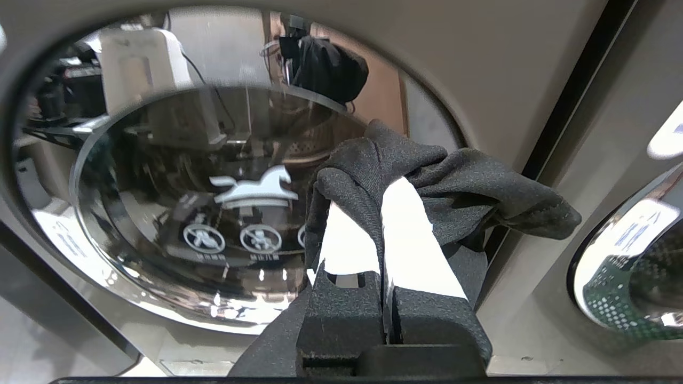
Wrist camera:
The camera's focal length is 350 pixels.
[INFO] the black cloth near (331, 73) depth (from camera): 30 centimeters
[INFO] the black cloth near (331, 73) span across: 6 centimeters
